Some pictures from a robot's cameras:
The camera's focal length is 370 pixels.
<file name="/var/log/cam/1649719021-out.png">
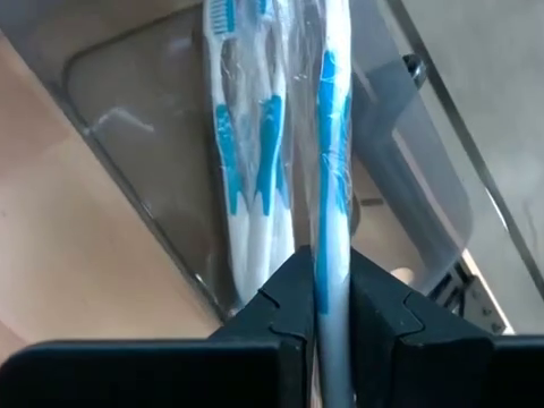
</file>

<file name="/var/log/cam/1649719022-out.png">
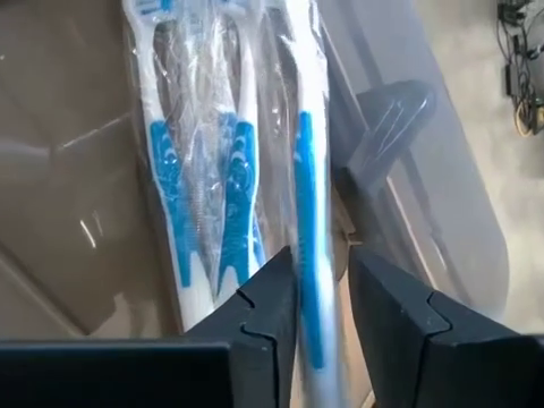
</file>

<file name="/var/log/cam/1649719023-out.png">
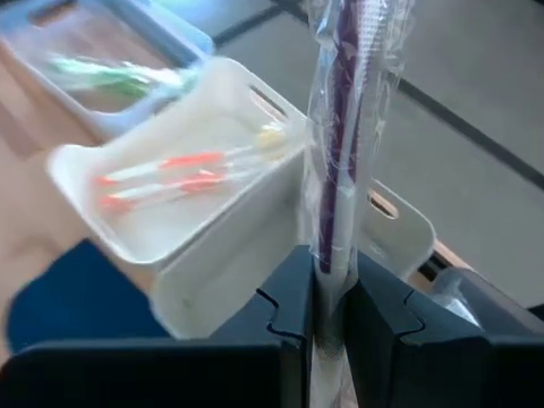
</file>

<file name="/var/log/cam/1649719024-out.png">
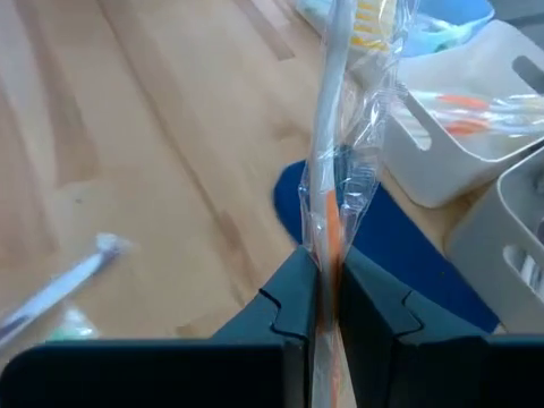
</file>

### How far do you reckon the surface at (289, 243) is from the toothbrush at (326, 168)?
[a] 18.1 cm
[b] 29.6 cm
a

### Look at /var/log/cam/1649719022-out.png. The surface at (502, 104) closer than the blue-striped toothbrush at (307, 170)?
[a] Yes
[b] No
b

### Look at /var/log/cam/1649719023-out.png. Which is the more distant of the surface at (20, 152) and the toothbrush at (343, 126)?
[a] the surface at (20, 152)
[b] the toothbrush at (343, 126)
a

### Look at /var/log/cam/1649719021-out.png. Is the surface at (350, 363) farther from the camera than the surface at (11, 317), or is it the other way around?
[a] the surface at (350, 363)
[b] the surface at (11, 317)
b

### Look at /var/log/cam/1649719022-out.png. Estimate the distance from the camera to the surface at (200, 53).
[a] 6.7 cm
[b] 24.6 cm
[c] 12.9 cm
c

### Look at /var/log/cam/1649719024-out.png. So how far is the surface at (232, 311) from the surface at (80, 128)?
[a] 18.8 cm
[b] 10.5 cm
a

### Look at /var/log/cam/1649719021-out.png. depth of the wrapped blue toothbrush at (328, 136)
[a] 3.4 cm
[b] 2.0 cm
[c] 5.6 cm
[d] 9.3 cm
d

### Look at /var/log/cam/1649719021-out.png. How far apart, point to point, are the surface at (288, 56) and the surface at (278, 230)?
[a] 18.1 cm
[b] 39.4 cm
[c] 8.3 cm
c

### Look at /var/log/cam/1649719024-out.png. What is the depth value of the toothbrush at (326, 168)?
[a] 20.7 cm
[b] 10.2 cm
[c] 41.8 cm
b

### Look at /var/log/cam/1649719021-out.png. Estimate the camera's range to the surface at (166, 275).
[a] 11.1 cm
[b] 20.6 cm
b

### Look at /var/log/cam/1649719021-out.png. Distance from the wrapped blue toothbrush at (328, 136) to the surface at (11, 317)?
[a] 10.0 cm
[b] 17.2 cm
b

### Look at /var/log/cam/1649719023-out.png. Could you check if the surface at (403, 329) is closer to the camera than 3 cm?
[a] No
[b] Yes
a

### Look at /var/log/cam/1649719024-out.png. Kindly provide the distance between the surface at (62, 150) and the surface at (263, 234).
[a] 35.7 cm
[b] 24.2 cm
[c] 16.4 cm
c

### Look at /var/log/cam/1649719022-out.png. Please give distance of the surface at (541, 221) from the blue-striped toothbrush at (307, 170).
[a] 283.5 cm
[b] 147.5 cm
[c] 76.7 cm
a

